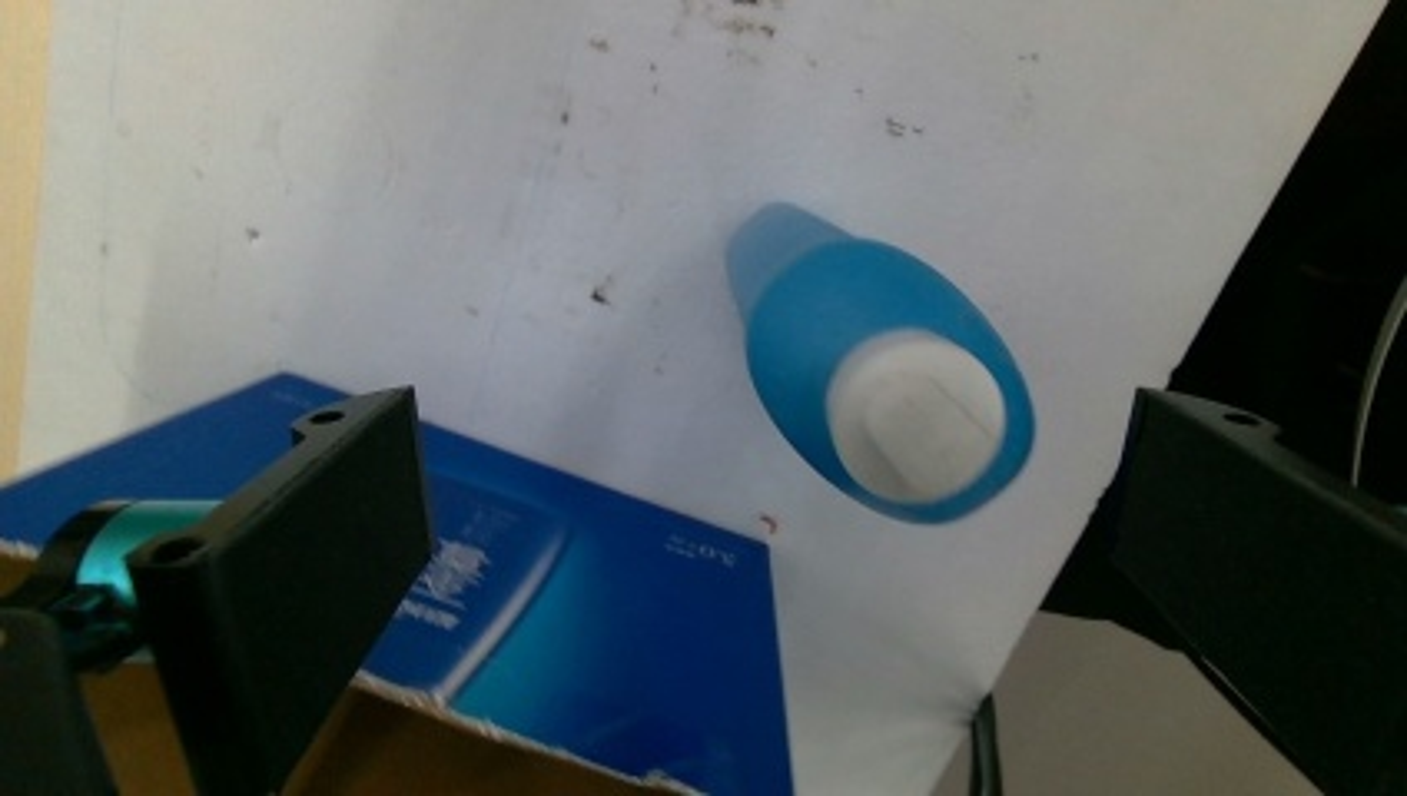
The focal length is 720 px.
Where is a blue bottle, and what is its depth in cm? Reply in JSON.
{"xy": [887, 376], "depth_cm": 13.0}
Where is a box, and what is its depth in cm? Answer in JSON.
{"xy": [579, 641], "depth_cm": 23.7}
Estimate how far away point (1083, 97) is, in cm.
29.3
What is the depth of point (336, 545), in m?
0.077
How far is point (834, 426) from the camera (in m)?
0.142
